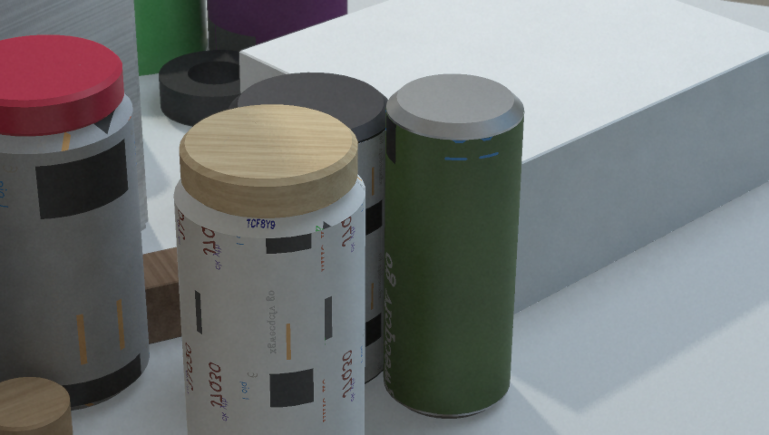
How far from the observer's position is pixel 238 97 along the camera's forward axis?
2.252ft

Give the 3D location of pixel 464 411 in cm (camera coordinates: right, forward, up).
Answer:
(3.3, 69.8, -7.9)

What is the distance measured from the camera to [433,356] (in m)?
0.685

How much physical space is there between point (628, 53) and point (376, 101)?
0.201m

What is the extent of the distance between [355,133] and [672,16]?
0.280 m

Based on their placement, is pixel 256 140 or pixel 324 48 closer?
pixel 256 140

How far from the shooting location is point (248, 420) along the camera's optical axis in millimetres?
610

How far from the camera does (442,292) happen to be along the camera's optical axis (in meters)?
0.670

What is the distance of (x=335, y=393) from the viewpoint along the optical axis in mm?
615

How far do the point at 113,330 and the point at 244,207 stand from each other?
14.5 cm

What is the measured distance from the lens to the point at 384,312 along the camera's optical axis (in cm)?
70.0

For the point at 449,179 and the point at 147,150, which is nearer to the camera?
the point at 449,179

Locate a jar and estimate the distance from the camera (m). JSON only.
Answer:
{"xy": [271, 274], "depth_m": 0.580}

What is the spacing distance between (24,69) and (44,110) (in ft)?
0.103

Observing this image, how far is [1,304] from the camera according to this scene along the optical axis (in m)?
0.678

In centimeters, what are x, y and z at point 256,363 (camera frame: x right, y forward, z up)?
(-4.5, 59.8, -5.1)

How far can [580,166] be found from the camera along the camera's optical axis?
768mm

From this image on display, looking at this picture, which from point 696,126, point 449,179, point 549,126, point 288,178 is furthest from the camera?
point 696,126
